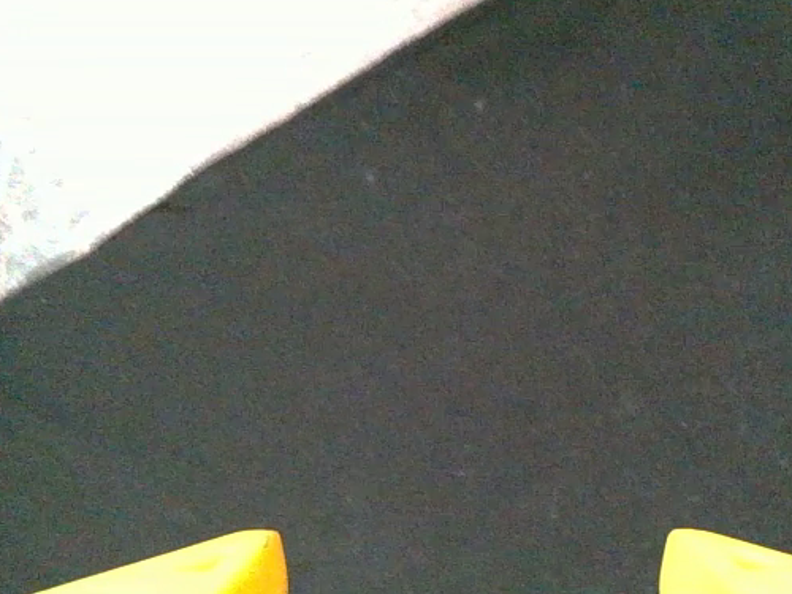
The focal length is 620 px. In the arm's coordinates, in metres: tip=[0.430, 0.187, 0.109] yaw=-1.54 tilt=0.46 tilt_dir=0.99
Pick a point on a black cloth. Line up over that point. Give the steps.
Black cloth: pixel (599, 276)
Where the gripper would land: (591, 395)
Offset right in the image ≈ 0.001 m
Offset up in the image ≈ 0.034 m
Image right, in the arm's axes = (cos(yaw), sin(yaw)) = (cos(-1.54), sin(-1.54)) = (0.031, -1.000)
Image up, in the arm's axes = (-sin(yaw), cos(yaw)) = (1.000, 0.031)
Move = offset right × image right + offset up × image up = 0.001 × (0.031, -1.000) + 0.034 × (1.000, 0.031) = (0.034, 0.000) m
Goal = tip + move = (0.430, 0.187) + (0.034, 0.000) = (0.464, 0.187) m
Length of the move = √(0.034² + 0.000²) = 0.034 m
Lined up to begin with (within 0.02 m)? 0.034 ≥ 0.02, so no
